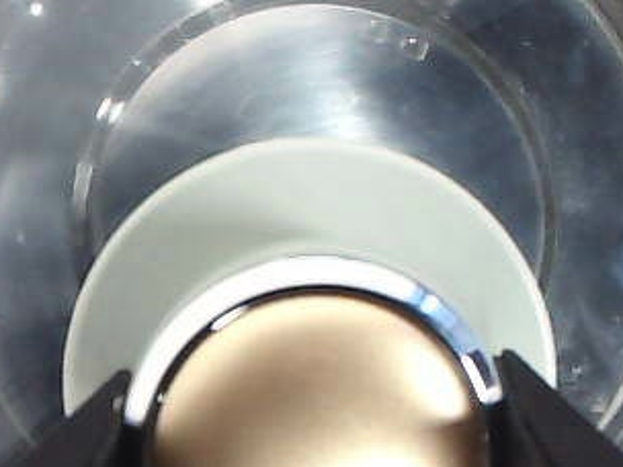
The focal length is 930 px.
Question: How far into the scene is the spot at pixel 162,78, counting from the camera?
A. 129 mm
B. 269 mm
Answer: B. 269 mm

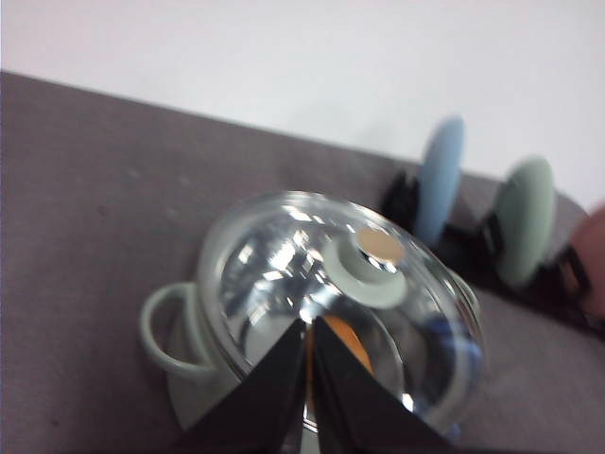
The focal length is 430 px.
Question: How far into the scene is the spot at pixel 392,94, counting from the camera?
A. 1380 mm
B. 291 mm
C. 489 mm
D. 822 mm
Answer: D. 822 mm

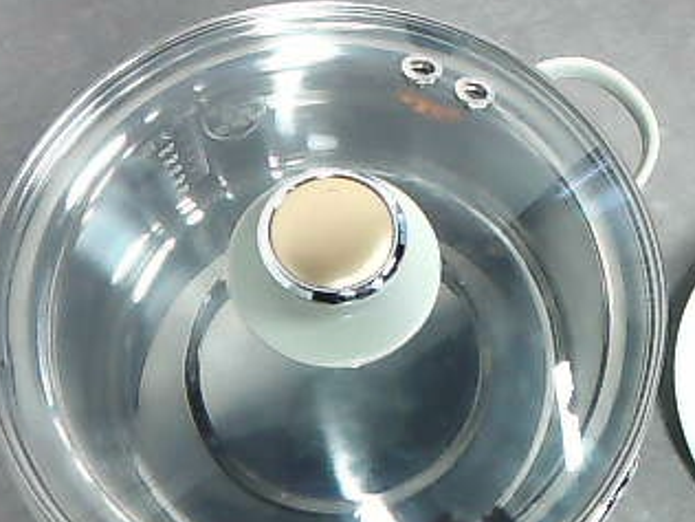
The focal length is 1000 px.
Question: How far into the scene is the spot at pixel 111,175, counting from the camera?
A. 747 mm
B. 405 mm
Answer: B. 405 mm

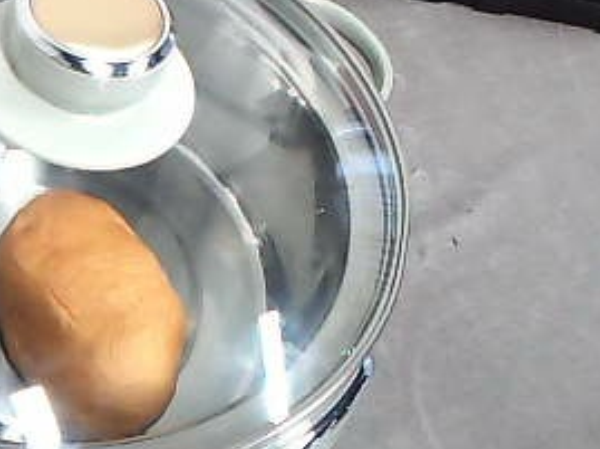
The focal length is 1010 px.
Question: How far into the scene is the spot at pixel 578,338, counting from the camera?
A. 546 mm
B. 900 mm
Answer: A. 546 mm

